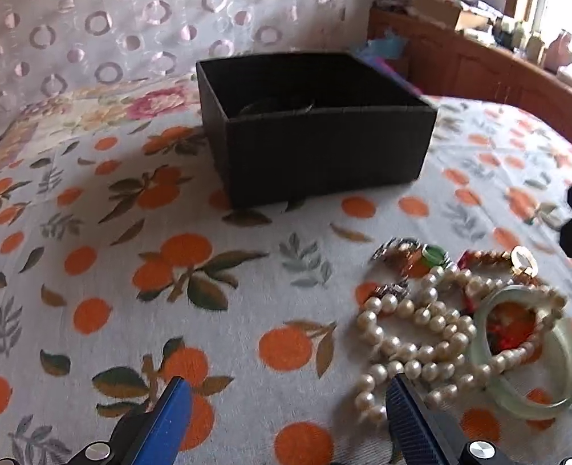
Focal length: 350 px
Point x=522, y=380 has a depth from the camera of 12 cm.
Measured from the camera, point x=467, y=48 sits behind point x=297, y=177 by 115 cm.
Of point x=170, y=352 and point x=213, y=267, the one nearer the lens is point x=170, y=352.
Out of point x=535, y=440 and point x=7, y=308, the one further from the camera is point x=7, y=308.
Taking depth into account, point x=7, y=308 and point x=535, y=440 are 27 cm apart.
The direct distance between point x=213, y=267 and point x=170, y=352 works out to 5 cm.
The direct distance between point x=467, y=48 and point x=297, y=177 works out to 167 cm.
